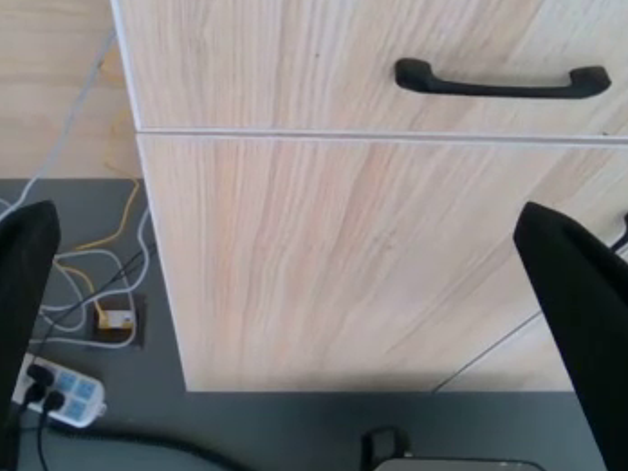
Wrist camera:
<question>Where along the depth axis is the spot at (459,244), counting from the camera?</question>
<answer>The spot at (459,244) sits about 22.3in away.</answer>
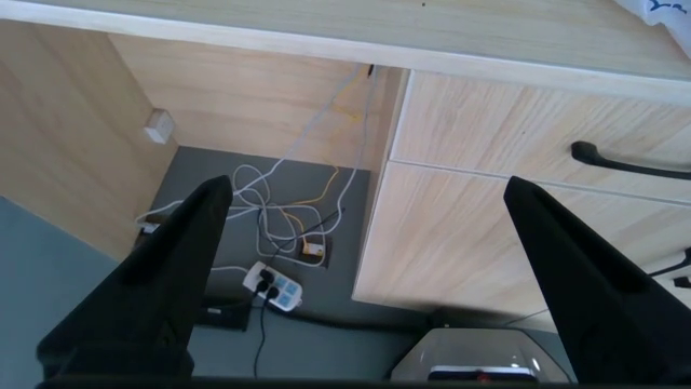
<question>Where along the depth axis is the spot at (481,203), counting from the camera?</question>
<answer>The spot at (481,203) sits about 17.2in away.</answer>
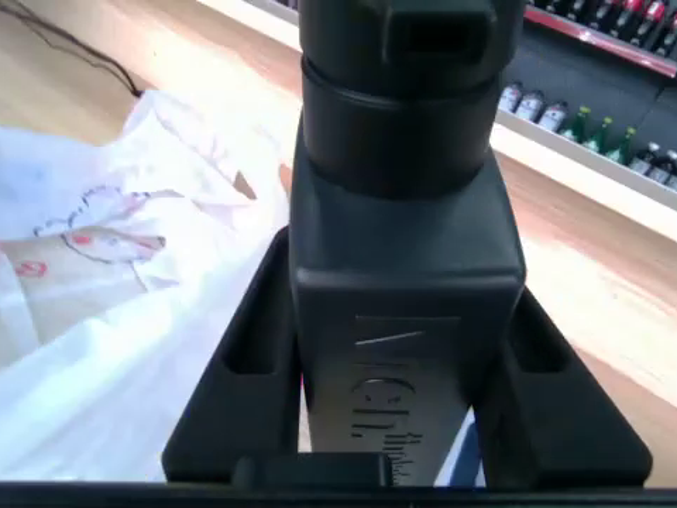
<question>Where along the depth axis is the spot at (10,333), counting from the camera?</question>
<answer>The spot at (10,333) sits about 9.7in away.</answer>
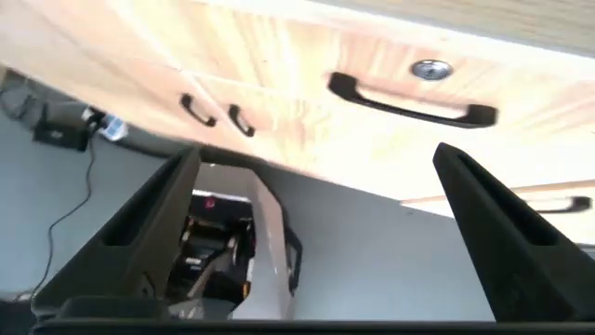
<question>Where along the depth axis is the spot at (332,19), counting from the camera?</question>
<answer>The spot at (332,19) sits about 7.1in away.</answer>
